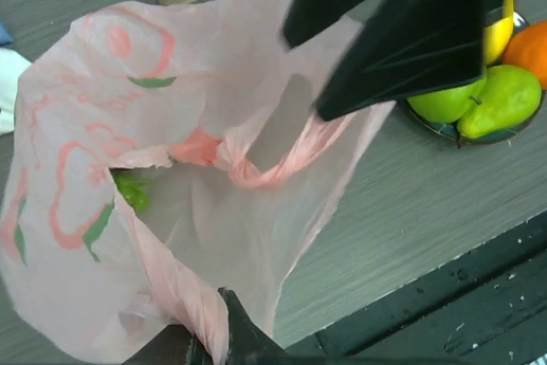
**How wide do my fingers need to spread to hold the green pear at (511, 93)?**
It's about 6.0 centimeters across.

